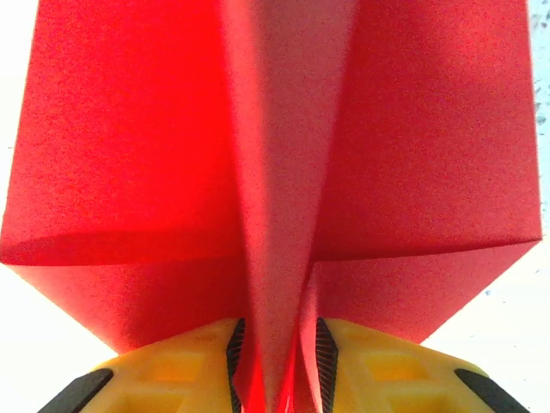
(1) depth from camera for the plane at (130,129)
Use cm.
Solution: 7.6 cm.
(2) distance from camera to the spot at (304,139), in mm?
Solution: 76 mm.
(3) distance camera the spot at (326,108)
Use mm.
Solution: 75 mm.
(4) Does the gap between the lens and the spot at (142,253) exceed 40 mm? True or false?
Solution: True.
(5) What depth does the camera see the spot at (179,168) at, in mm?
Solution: 80 mm.
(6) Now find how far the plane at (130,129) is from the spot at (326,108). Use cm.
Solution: 4.5 cm.
